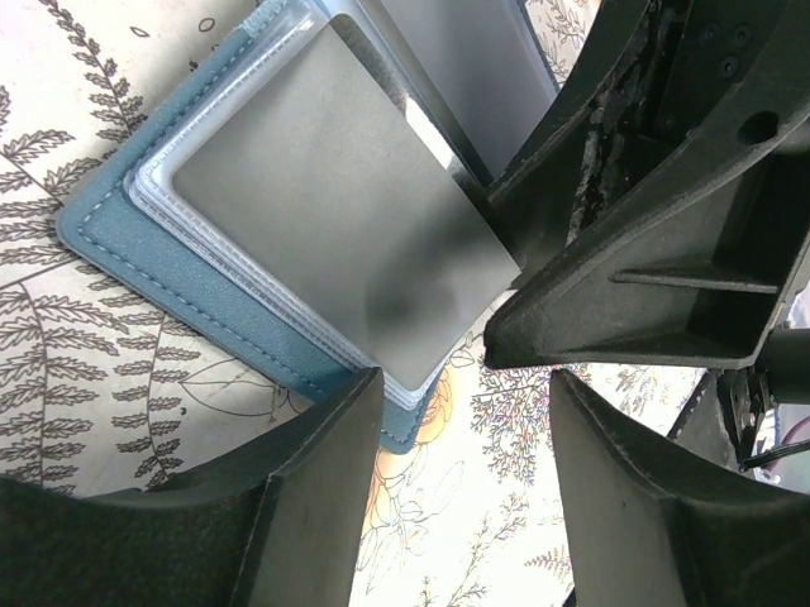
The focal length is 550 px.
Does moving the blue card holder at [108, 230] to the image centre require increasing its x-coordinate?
Yes.
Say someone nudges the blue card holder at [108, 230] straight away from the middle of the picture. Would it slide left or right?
Left.
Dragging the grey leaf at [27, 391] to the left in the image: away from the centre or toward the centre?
Away from the centre.
